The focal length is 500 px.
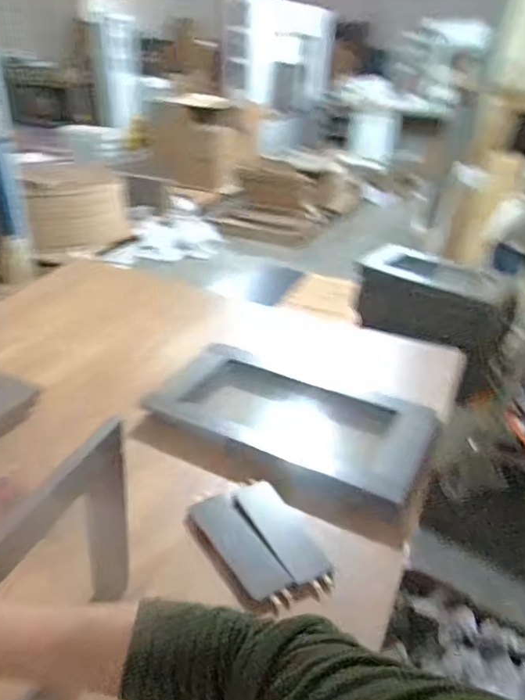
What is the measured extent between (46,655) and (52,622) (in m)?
0.022

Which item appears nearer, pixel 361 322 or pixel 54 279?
pixel 54 279

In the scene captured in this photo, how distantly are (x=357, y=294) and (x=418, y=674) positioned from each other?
4.753 feet

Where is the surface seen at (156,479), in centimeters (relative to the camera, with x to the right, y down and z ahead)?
(-17.7, 21.7, 80.5)

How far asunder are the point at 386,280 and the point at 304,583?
4.857 ft

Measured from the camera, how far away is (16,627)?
0.317 meters

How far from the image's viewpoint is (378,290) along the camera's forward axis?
202.6 cm

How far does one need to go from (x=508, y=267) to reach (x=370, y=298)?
586mm

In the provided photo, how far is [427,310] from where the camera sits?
1830 mm

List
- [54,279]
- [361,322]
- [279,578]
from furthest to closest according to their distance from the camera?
1. [361,322]
2. [54,279]
3. [279,578]

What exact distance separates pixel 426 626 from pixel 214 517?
1.992 feet

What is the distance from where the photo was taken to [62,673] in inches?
12.64

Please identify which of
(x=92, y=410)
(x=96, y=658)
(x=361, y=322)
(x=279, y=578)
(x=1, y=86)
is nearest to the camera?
(x=96, y=658)

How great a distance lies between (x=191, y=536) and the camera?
29.41 inches

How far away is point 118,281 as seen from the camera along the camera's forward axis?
1749 mm

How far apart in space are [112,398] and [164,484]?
27.5cm

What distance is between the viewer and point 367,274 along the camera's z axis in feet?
6.738

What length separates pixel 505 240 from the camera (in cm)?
217.8

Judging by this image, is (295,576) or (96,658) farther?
(295,576)

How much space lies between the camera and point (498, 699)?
951mm

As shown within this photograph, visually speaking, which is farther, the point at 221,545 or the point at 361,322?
the point at 361,322

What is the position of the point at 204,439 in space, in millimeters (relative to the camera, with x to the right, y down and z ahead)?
(-120, 186, 1004)

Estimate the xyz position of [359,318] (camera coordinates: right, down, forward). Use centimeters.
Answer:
(40.1, -11.8, 216.3)
